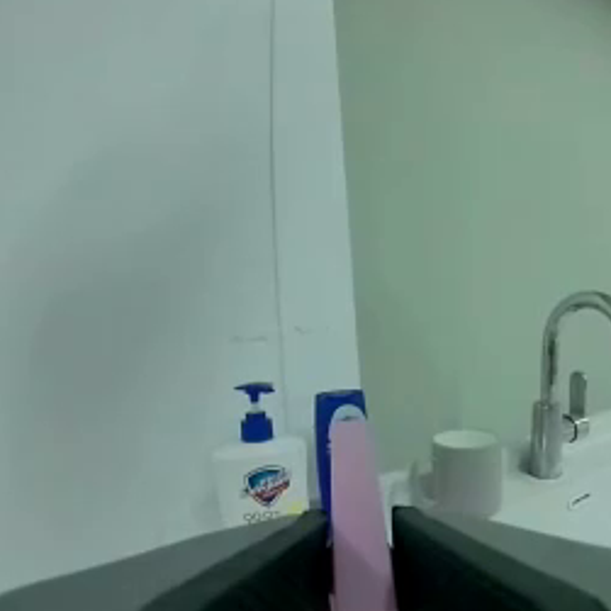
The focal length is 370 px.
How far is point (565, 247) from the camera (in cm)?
80.4
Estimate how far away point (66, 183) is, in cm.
36.1
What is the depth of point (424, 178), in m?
0.686
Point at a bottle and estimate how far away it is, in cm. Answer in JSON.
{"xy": [261, 473], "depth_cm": 31.7}
